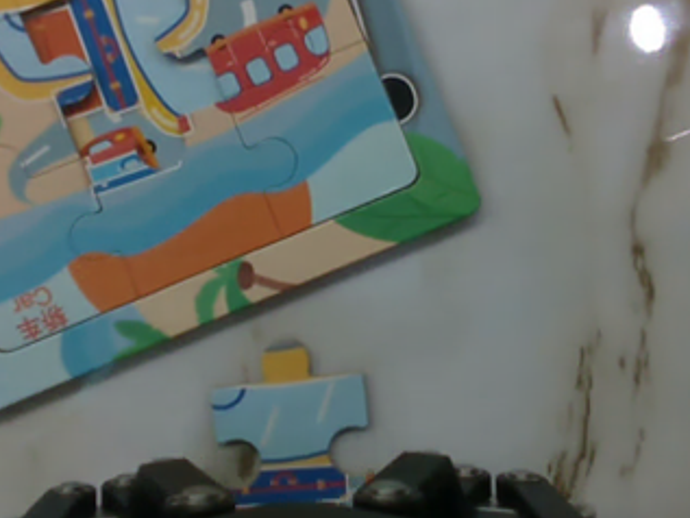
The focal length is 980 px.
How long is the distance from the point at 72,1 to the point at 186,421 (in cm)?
11.5

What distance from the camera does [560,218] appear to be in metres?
0.26

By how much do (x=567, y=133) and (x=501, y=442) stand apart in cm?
8.4

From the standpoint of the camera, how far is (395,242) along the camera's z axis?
26.0 centimetres

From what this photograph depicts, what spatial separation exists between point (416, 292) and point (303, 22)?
7.8cm

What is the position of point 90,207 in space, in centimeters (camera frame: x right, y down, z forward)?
(-6.7, -1.3, 25.6)

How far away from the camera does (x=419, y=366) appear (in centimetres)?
26.6

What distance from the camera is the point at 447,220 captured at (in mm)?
259

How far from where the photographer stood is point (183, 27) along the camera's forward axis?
25.3cm

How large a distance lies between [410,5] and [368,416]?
0.11 m

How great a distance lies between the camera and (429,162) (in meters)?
0.26

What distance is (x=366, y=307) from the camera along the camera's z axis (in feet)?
0.87

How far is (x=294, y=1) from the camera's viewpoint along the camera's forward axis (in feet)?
0.83

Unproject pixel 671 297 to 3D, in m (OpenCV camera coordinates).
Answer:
(0.087, 0.010, 0.267)

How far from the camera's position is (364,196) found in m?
0.26

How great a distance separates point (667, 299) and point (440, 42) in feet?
0.30

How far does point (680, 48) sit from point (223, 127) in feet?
0.40

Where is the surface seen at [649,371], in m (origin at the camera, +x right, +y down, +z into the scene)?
(0.081, 0.030, 0.268)
